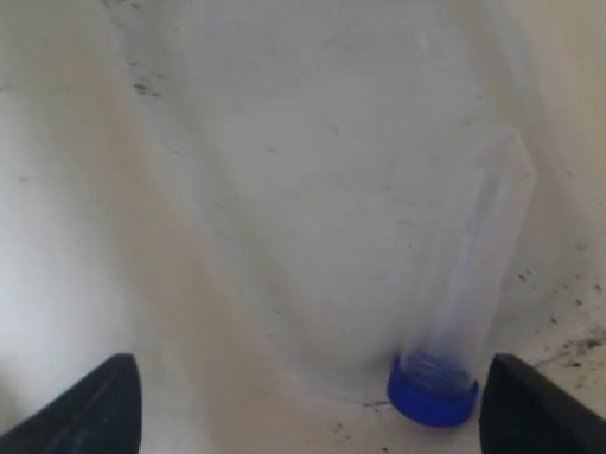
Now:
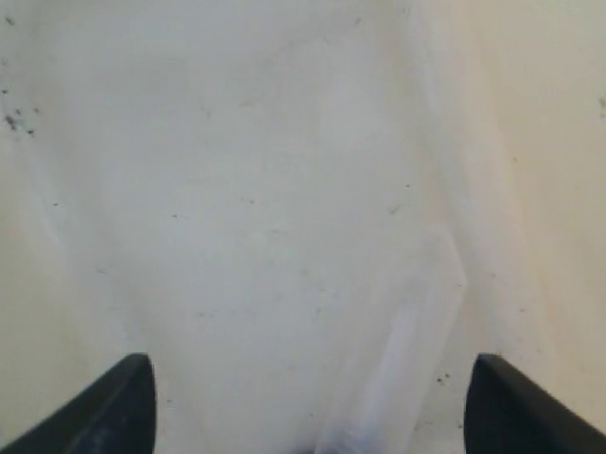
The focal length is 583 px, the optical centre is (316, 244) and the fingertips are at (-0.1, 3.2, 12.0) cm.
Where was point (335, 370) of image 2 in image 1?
[417, 274]
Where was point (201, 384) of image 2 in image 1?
[301, 297]
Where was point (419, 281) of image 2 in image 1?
[490, 182]
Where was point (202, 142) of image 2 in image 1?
[292, 84]
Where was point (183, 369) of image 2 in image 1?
[285, 284]
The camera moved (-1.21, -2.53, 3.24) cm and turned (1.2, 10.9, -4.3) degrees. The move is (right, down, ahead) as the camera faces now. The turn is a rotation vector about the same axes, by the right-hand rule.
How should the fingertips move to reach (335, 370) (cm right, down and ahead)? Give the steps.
Same point in image 1: (417, 274)
Lens distortion: small
Corrected for the turn = (417, 274) rotated by (-1.2, -10.9, 4.3) degrees = (302, 289)
Parallax in y = 289 - 370 = -81 px
Pixels from centre = 289 - 244 = 45 px
Depth = (focal length * move down - pixels from centre * move ahead) / parallax = (583 * (-2.53) - 45 * 3.24) / (-81) = (-1474.99 - 145.8) / (-81) = -1620.79 / (-81) = 20.0 cm
Right of the camera = (x - centre x) * depth / focal length = (335 - 316) * 20.0 / 583 = 0.7 cm
Down from the camera = (y - centre y) * depth / focal length = (370 - 244) * 20.0 / 583 = 4.3 cm
From the fingertips = (right, down, depth) - fingertips = (0.7, 4.3, 20.0) - (-0.1, 3.2, 12.0) = (0.8, 1.1, 8.0) cm
Between the fingers? no
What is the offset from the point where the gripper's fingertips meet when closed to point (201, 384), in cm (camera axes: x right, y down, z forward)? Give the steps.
Same point in image 1: (301, 297)
Lens distortion: small
Corrected for the turn = (301, 297) rotated by (-1.2, -10.9, 4.3) degrees = (183, 305)
Parallax in y = 305 - 384 = -79 px
Pixels from centre = 305 - 244 = 61 px
Depth = (focal length * move down - pixels from centre * move ahead) / parallax = (583 * (-2.53) - 61 * 3.24) / (-79) = (-1474.99 - 197.64) / (-79) = -1672.63 / (-79) = 21.2 cm
Right of the camera = (x - centre x) * depth / focal length = (201 - 316) * 21.2 / 583 = -4.2 cm
Down from the camera = (y - centre y) * depth / focal length = (384 - 244) * 21.2 / 583 = 5.1 cm
From the fingertips = (right, down, depth) - fingertips = (-4.2, 5.1, 21.2) - (-0.1, 3.2, 12.0) = (-4.1, 1.9, 9.2) cm
Between the fingers? no
